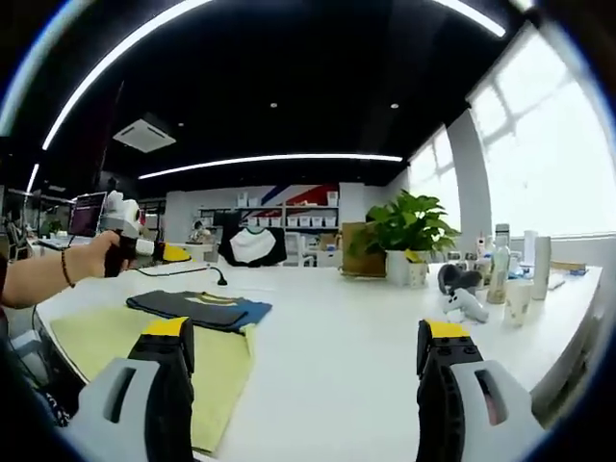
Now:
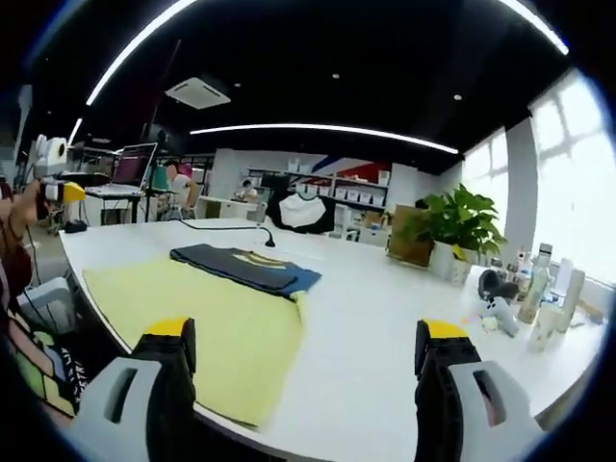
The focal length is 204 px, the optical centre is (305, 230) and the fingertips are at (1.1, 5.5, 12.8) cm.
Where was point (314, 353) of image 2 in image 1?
[264, 381]
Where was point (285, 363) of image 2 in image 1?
[236, 393]
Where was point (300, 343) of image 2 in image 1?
[249, 373]
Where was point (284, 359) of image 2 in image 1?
[235, 390]
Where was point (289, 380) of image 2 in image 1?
[240, 408]
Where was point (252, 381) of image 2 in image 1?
[206, 412]
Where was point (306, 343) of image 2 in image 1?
[255, 372]
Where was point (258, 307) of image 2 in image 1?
[208, 345]
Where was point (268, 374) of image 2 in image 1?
[220, 405]
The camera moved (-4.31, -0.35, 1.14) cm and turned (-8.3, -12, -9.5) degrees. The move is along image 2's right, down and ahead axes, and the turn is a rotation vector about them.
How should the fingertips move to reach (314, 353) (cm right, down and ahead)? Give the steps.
In image 1: (264, 381)
Lens distortion: too large to triangulate
Estimated depth ≈ 20.4 cm
Right of the camera ≈ 1.0 cm
Down from the camera ≈ 14.3 cm
From the fingertips = (right, down, depth) - fingertips = (1.0, 14.3, 20.4) - (1.1, 5.5, 12.8) = (-0.1, 8.8, 7.6) cm
Between the fingers? no
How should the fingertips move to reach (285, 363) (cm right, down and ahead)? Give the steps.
In image 1: (236, 393)
Lens distortion: too large to triangulate
Estimated depth ≈ 18.0 cm
Right of the camera ≈ -2.1 cm
Down from the camera ≈ 14.0 cm
From the fingertips = (right, down, depth) - fingertips = (-2.1, 14.0, 18.0) - (1.1, 5.5, 12.8) = (-3.2, 8.5, 5.2) cm
Between the fingers? no
